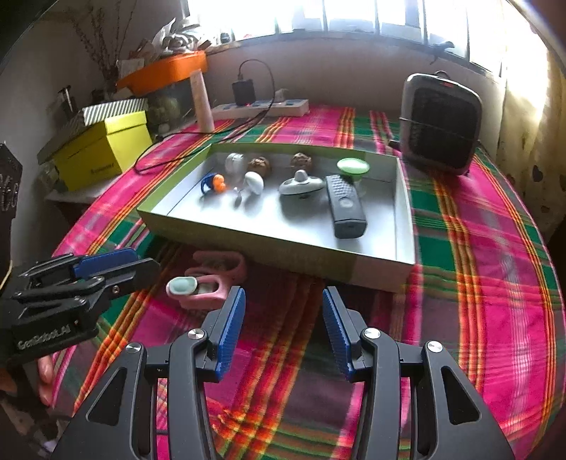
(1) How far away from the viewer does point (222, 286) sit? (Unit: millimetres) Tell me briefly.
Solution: The range from the camera to point (222, 286) is 140 millimetres.
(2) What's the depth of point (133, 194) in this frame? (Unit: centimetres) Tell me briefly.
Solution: The camera sees point (133, 194) at a depth of 28.2 centimetres.
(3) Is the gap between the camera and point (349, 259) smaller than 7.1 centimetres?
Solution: No.
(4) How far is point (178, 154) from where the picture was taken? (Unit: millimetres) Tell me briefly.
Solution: In camera coordinates, point (178, 154) has a depth of 353 millimetres.
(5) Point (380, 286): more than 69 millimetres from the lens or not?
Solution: Yes.
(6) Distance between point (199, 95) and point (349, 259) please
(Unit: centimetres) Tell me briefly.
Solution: The segment joining point (199, 95) and point (349, 259) has a length of 42.6 centimetres.
